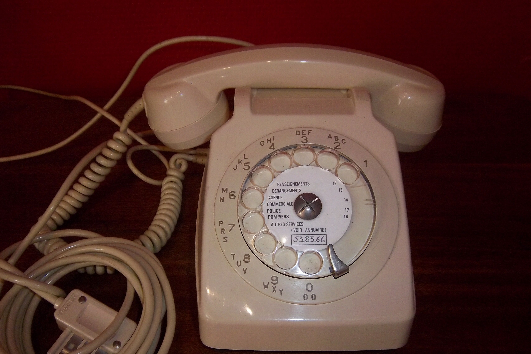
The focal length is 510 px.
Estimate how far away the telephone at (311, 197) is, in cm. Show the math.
Opposite edges: (292, 45), (292, 350)
Physical size across the view ~ 21.1 cm
Apparent size = 350 - 45 = 305 px
Distance = focal length * physical size / apparent size = 510 * 21.1 / 305 = 35.3 cm
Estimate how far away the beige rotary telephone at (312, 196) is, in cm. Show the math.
Opposite edges: (293, 44), (293, 350)
Physical size across the view ~ 21.3 cm
Apparent size = 350 - 44 = 306 px
Distance = focal length * physical size / apparent size = 510 * 21.3 / 306 = 35.5 cm
